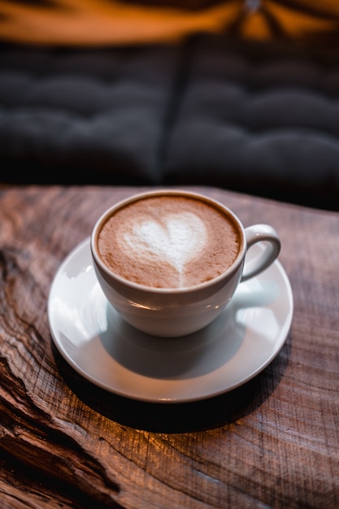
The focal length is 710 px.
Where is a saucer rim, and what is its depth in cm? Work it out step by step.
Pixel: (167, 400)
Edge pixels: (52, 337), (279, 349)
Span in the image = √((279 - 52)² + (349 - 337)²) = 227 px
Physical span ≈ 14.3 cm
Distance from the camera = focal length · physical span / span in the image = 710 · 14.3 / 227 = 44.7 cm
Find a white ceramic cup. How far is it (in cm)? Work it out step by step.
Pixel: (186, 298)
Edge pixels: (108, 300), (279, 250)
Span in the image = √((279 - 108)² + (300 - 250)²) = 178 px
Physical span ≈ 10.9 cm
Distance from the camera = focal length · physical span / span in the image = 710 · 10.9 / 178 = 43.5 cm
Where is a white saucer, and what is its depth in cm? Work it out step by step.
Pixel: (158, 355)
Edge pixels: (53, 333), (284, 341)
Span in the image = √((284 - 53)² + (341 - 333)²) = 231 px
Physical span ≈ 14.8 cm
Distance from the camera = focal length · physical span / span in the image = 710 · 14.8 / 231 = 45.5 cm
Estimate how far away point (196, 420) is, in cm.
42.1
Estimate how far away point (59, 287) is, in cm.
49.2
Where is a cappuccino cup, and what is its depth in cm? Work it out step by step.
Pixel: (175, 259)
Edge pixels: (93, 266), (279, 250)
Span in the image = √((279 - 93)² + (266 - 250)²) = 187 px
Physical span ≈ 11.8 cm
Distance from the camera = focal length · physical span / span in the image = 710 · 11.8 / 187 = 44.8 cm
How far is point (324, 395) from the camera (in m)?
0.435
